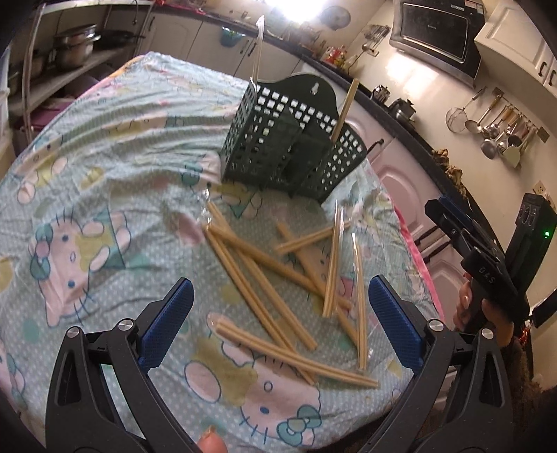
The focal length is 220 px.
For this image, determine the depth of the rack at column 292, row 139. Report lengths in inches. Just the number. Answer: 9.3
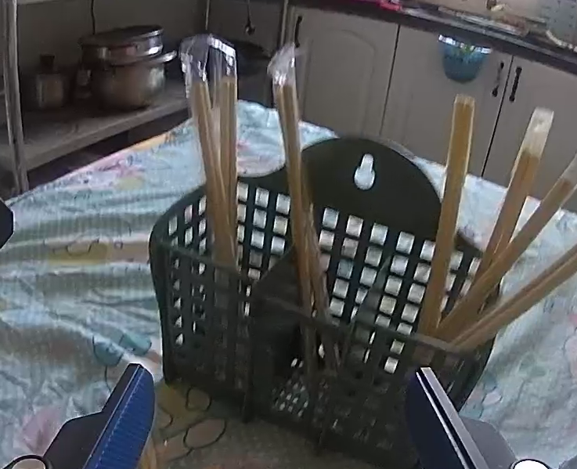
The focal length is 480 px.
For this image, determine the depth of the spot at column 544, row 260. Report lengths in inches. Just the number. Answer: 18.6
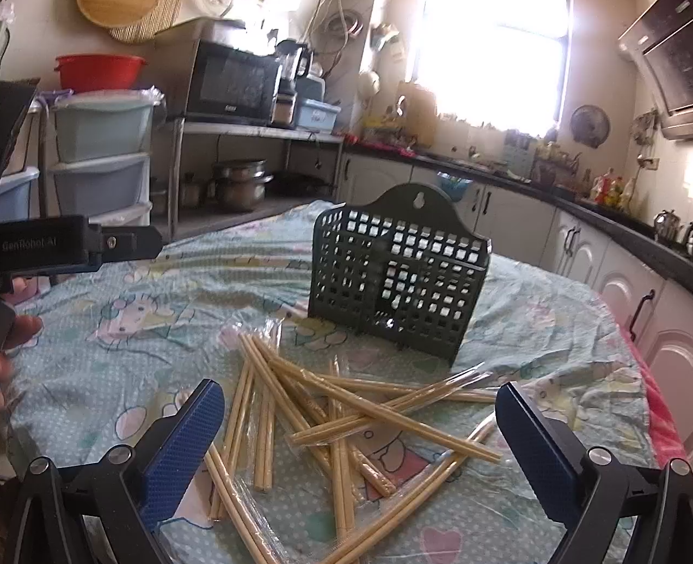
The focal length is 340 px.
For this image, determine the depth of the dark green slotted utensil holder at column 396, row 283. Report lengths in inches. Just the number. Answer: 13.1
